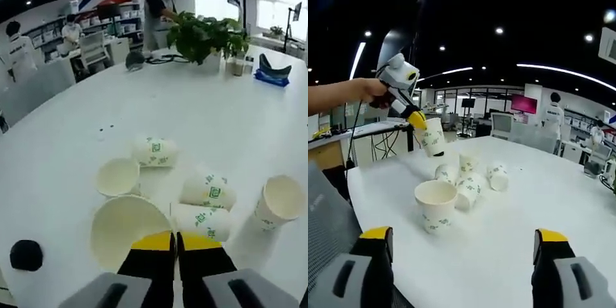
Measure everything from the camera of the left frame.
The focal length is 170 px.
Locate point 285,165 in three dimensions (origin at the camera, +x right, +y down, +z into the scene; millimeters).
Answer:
(299, 28, 305)

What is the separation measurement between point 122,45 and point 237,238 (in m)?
3.24

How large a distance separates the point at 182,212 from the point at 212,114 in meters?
0.34

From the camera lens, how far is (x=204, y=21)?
56.7cm

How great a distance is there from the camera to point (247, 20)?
3426 millimetres

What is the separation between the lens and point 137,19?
175.53 inches

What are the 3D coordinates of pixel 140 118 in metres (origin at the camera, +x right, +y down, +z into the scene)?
(-0.042, -0.105, 0.500)

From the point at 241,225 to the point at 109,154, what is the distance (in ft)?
1.07

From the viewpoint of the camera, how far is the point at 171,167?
1.167ft

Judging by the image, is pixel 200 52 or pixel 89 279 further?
pixel 200 52

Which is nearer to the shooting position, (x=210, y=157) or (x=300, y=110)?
(x=210, y=157)

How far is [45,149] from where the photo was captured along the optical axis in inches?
18.60

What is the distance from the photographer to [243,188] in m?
0.29

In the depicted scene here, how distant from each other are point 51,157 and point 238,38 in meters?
0.85

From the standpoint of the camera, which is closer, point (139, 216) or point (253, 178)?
point (139, 216)

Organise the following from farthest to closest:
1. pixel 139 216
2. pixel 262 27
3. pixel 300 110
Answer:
pixel 262 27
pixel 300 110
pixel 139 216

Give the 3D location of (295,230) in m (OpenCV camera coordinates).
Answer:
(0.248, 0.143, 0.204)

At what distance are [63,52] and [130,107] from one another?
375.9 centimetres

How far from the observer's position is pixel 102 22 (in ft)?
12.71

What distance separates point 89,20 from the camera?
362.8cm

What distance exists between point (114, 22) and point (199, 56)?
362.8 centimetres

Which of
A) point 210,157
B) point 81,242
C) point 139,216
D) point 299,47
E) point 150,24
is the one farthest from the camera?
point 299,47

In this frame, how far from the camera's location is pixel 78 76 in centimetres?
255.2
